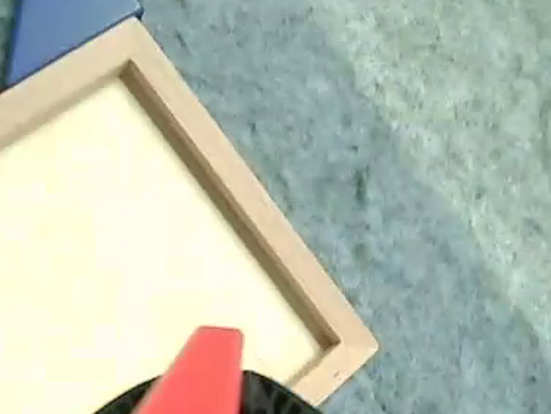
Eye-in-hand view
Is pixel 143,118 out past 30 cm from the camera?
No
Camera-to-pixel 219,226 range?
19.8 cm
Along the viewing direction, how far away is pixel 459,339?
22.1 cm
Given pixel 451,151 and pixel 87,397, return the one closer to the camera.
Pixel 87,397
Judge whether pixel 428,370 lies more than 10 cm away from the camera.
Yes
